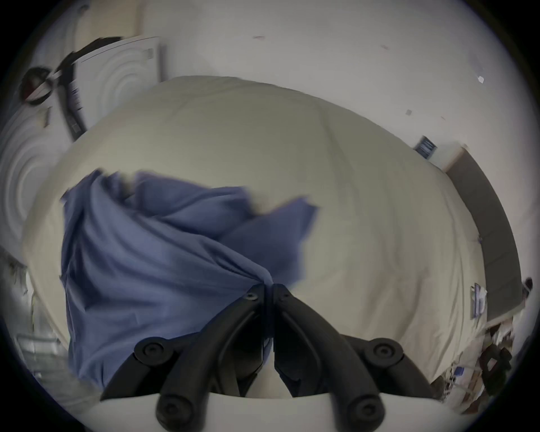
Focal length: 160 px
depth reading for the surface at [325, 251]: 20.8 cm
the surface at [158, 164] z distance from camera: 33.6 cm
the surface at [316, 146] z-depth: 34.5 cm
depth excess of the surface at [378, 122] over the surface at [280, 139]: 16.4 cm
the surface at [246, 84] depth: 70.0 cm
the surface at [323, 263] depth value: 20.0 cm
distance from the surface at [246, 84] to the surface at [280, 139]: 66.9 cm
